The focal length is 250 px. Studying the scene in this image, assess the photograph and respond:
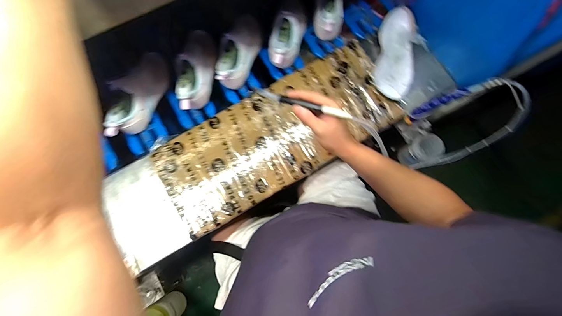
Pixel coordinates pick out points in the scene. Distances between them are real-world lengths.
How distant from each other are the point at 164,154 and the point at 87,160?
1.353 feet

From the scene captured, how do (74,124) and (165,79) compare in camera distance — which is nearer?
(74,124)

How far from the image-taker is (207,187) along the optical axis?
58.0cm

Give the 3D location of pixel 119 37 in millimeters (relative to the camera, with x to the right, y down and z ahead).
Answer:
(-449, -336, 687)

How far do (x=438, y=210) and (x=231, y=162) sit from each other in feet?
1.397

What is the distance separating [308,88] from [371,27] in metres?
0.298

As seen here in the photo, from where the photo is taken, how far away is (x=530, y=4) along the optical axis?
18.74 inches

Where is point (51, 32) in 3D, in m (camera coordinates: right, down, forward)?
(-0.164, -0.090, 0.176)

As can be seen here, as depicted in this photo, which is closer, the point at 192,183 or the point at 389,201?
the point at 389,201

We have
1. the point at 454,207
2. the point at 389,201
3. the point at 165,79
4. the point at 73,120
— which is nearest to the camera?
the point at 73,120

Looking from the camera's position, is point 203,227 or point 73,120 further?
point 203,227

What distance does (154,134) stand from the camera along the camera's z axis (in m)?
0.646

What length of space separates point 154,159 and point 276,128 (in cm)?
30.1

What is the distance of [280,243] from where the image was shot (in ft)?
1.181

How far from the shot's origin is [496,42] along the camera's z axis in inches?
24.03

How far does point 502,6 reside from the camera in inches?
21.22

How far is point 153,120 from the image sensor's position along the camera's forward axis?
64.5cm

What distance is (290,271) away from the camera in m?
0.269

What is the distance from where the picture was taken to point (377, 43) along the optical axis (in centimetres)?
68.0

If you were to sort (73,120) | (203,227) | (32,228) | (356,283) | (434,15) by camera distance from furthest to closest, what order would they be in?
(434,15) → (203,227) → (356,283) → (73,120) → (32,228)

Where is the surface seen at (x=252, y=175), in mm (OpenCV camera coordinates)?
(-68, 41, 592)

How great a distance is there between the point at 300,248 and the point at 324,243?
3.2cm
